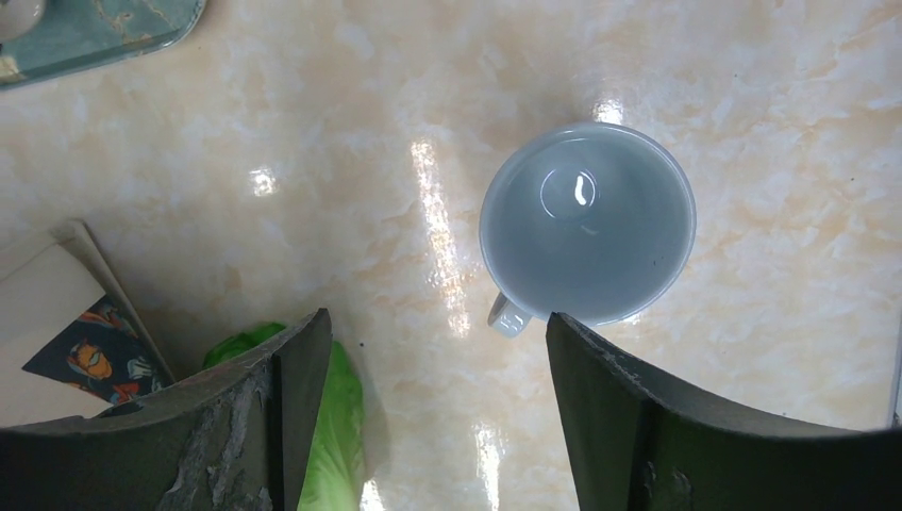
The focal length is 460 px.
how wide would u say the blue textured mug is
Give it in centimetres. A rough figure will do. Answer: 8 cm
